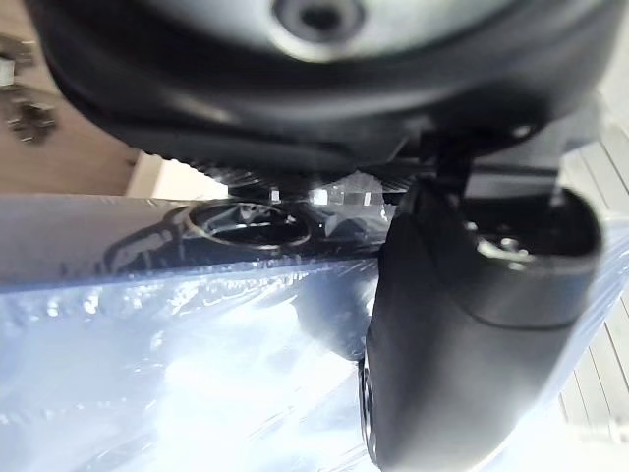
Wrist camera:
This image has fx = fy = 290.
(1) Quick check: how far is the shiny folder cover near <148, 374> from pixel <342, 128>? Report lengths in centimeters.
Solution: 6.8 cm
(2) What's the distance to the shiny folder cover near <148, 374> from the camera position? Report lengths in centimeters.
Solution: 6.7 cm
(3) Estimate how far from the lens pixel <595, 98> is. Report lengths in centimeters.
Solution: 5.3 cm
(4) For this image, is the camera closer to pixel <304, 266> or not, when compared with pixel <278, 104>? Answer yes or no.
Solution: No
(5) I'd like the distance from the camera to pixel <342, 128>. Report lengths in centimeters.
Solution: 5.1 cm
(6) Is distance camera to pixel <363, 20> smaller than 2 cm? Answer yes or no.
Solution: No
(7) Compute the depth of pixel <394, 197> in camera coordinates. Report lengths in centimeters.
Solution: 8.4 cm
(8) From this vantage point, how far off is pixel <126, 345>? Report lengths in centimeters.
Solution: 6.2 cm
